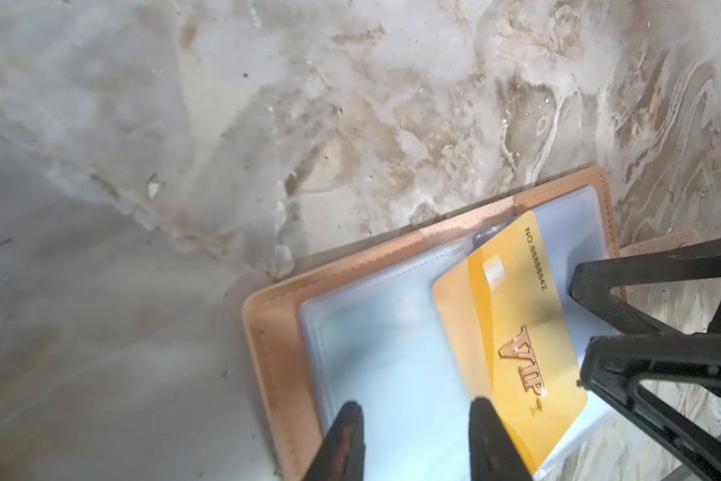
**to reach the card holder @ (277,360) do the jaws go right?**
no

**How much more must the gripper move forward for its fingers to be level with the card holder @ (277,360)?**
about 0.8 inches

